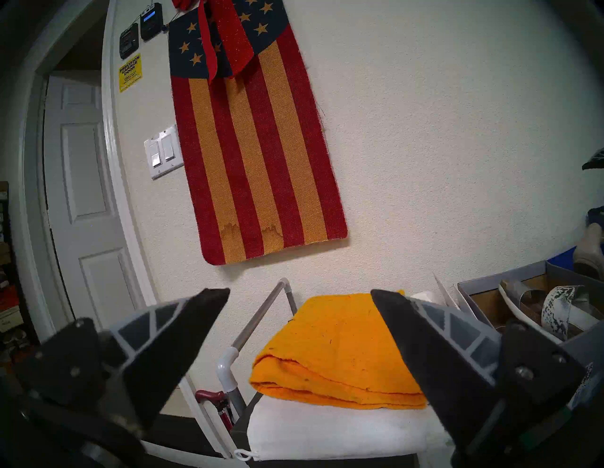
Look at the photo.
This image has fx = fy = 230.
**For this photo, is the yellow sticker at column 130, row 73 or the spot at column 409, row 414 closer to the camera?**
spot at column 409, row 414

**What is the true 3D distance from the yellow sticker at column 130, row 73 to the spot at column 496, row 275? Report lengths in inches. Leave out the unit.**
41.5

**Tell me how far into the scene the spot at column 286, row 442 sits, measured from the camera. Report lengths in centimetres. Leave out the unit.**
16.9

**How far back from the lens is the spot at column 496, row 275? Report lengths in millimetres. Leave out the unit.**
362

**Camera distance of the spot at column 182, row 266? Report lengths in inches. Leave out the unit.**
23.1

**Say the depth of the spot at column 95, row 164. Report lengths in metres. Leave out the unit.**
1.120

